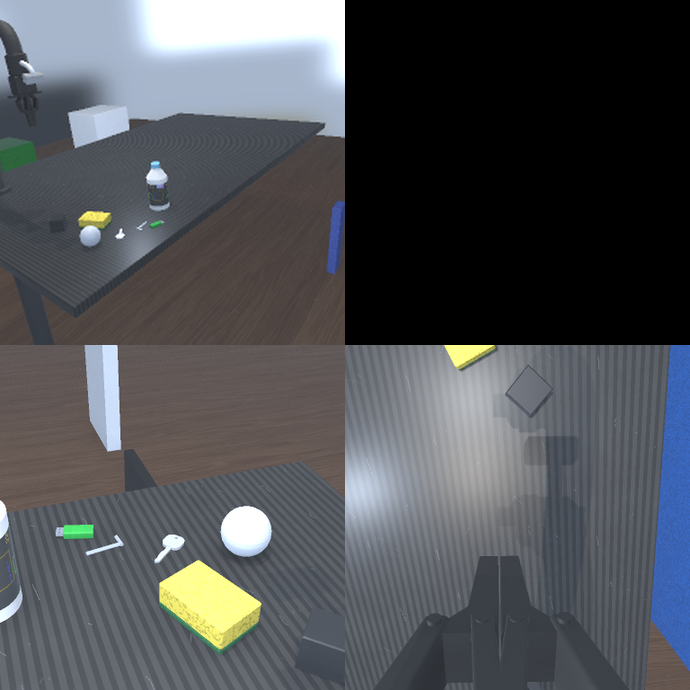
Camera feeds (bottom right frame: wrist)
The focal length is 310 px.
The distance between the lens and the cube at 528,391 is 37.2 cm.
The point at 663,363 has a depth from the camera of 41.0 cm.
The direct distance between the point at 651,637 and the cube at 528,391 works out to 171.0 cm.
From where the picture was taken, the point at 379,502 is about 44.7 cm away.
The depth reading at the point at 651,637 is 170.3 cm.
